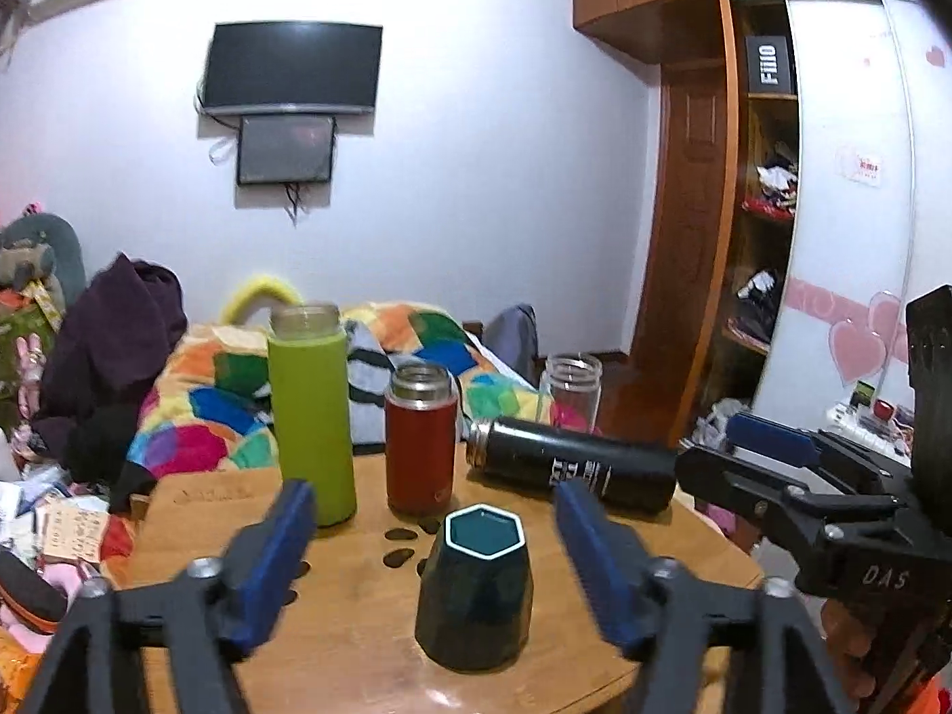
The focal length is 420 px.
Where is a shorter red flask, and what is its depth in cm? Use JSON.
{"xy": [421, 442], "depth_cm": 32.8}
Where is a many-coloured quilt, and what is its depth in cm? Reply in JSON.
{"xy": [200, 414], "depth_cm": 65.3}
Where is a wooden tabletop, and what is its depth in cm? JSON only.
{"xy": [369, 672], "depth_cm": 20.1}
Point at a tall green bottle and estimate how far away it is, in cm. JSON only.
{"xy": [312, 418], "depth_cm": 30.0}
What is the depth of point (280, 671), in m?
0.19
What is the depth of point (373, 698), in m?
0.18
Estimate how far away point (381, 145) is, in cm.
160.9
